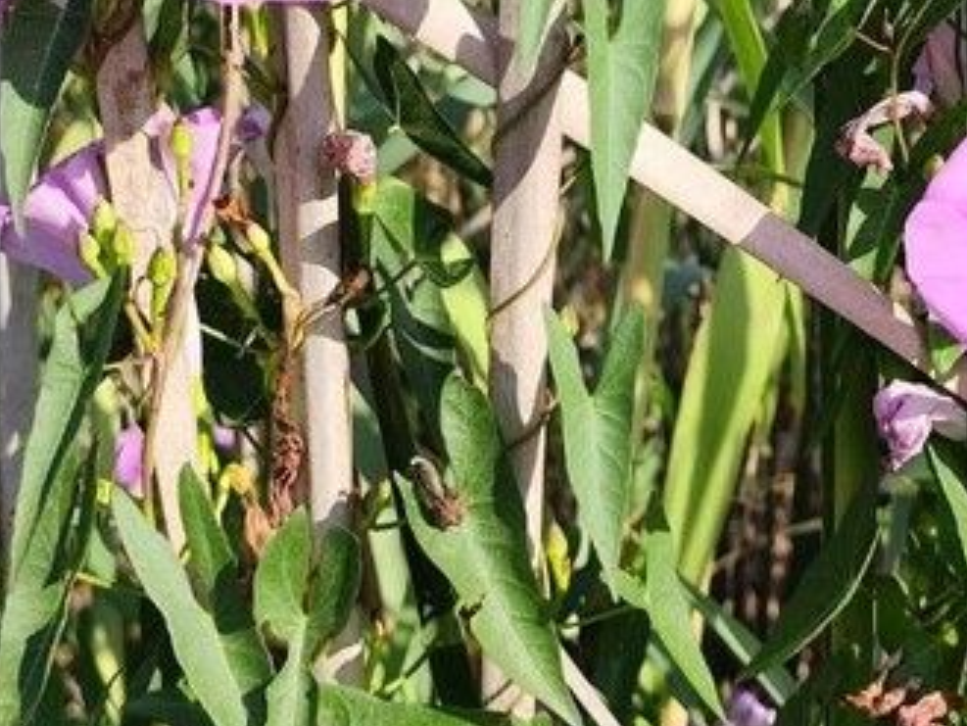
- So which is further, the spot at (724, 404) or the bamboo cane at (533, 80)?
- the spot at (724, 404)
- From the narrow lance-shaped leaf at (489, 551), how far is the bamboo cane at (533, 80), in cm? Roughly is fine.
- approximately 11 centimeters
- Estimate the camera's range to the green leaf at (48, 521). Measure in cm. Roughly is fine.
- approximately 77 centimeters
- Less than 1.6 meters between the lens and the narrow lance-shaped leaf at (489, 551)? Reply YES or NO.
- YES
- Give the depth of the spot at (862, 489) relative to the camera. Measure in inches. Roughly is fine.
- approximately 34 inches
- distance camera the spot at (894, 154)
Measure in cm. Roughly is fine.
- approximately 86 centimeters
